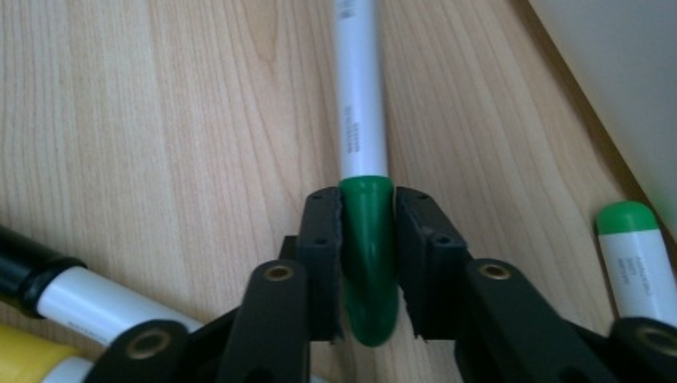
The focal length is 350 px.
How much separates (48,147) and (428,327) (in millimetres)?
127

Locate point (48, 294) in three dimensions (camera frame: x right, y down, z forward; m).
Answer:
(-0.075, 0.026, 0.090)

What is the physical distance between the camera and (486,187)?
0.12m

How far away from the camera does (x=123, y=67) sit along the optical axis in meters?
0.12

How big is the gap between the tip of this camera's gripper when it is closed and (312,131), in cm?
3.4

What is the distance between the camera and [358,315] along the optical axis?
3.47 inches

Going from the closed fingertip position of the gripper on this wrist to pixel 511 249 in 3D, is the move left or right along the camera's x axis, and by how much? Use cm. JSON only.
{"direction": "right", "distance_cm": 4.9}

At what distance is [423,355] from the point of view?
104mm

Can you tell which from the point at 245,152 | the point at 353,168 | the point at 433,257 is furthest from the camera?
the point at 245,152

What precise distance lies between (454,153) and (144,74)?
110mm

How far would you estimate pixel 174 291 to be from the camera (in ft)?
0.35

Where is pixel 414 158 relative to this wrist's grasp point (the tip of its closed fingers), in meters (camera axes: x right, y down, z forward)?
(0.017, -0.020, 0.006)

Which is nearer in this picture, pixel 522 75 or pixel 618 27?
pixel 618 27

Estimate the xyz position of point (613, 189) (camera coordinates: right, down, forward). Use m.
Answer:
(0.097, -0.001, 0.121)

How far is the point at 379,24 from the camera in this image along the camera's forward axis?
124mm

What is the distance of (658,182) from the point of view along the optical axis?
0.345 ft

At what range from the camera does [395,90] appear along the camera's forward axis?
0.403 feet

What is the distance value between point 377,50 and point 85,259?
0.368 feet

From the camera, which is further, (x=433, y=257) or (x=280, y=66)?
(x=280, y=66)

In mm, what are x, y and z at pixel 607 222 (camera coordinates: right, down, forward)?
(88, 10, 111)

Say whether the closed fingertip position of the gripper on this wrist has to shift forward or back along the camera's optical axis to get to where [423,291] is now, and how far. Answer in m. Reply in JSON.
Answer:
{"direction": "back", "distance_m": 0.037}

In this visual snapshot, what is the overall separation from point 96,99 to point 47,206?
0.04m

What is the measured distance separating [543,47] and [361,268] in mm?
112

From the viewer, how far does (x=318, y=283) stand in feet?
0.25

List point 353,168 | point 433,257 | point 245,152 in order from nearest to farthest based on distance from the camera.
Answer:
point 433,257 → point 353,168 → point 245,152

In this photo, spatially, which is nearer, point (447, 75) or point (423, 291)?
point (423, 291)

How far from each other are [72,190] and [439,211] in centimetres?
11.2
